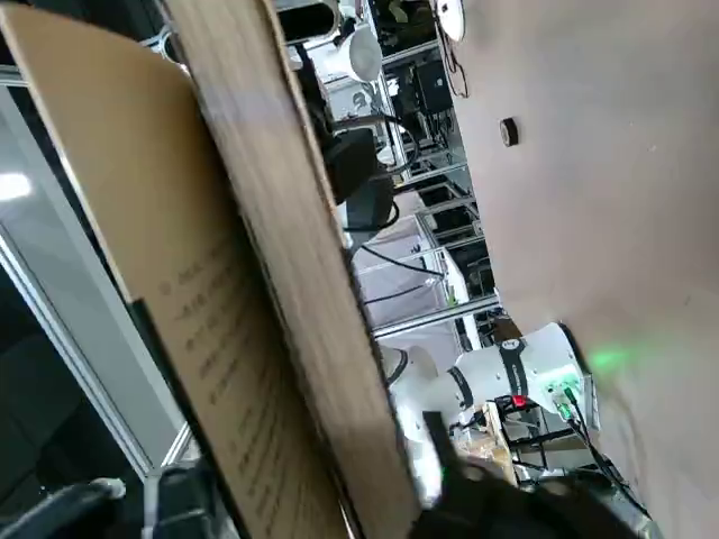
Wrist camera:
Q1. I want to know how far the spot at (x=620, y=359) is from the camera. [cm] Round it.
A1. 70 centimeters.

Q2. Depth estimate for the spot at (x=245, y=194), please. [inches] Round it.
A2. 5 inches.

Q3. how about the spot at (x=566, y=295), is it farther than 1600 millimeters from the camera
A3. No.

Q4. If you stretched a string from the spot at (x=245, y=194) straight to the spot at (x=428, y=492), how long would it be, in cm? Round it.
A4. 10 centimeters.

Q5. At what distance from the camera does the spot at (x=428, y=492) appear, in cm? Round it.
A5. 12 centimeters.

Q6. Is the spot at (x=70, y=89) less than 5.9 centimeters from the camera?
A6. No.

